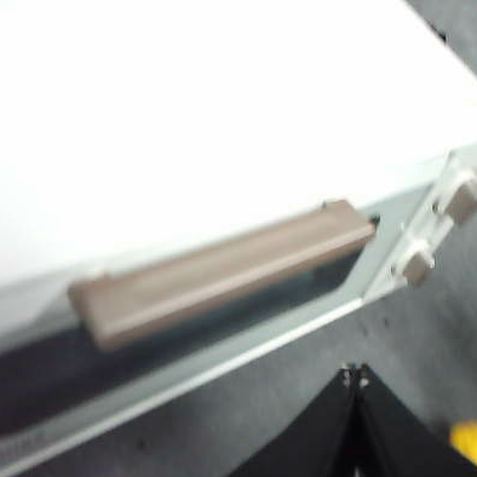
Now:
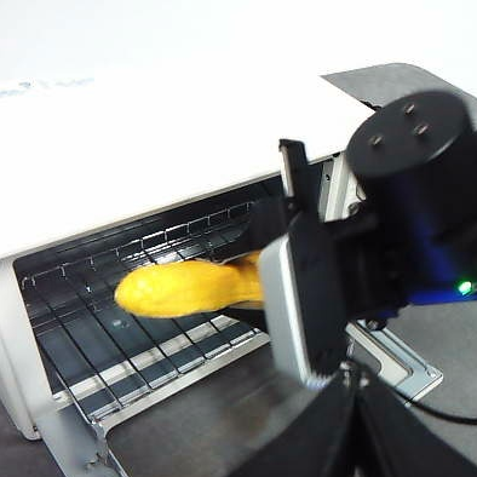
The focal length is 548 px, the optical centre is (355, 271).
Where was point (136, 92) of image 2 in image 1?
[137, 12]
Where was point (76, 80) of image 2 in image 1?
out of view
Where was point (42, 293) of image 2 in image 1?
out of view
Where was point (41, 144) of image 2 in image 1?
out of view
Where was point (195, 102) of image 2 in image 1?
[227, 44]
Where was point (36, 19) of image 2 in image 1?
out of view
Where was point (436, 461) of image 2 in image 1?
on the gripper
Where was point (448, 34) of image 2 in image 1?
out of view
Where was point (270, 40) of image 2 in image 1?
out of view
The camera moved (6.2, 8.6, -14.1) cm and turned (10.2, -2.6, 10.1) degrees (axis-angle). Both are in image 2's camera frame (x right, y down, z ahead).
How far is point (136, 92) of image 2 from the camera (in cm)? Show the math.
In image 1: (137, 12)
Lens distortion: small
Without the rotation = (137, 12) rotated by (-10.2, 2.6, -10.1) degrees = (146, 162)
Disparity in y = 162 - 92 = 70 px
Pixels from centre = 162 - 271 = -109 px
Depth = (focal length * move down - pixels from centre * move ahead) / disparity = (548 * 8.6 - (-109) * (-14.1)) / 70 = (4712.8 - 1536.9) / 70 = 3175.9 / 70 = 45.4 cm
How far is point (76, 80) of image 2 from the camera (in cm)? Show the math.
In image 1: out of view, so can't triangulate
Depth by eye ≈ 45.3 cm
